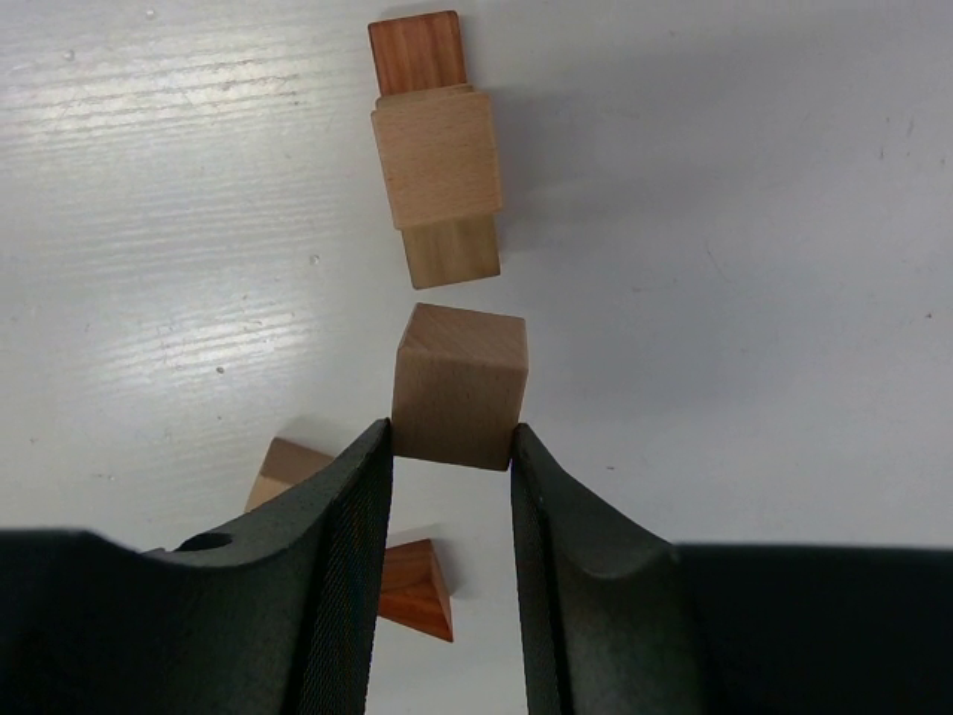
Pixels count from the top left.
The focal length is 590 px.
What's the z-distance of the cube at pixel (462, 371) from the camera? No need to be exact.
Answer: 13 centimeters
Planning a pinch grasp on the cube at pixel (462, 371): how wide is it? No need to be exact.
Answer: 3 centimeters
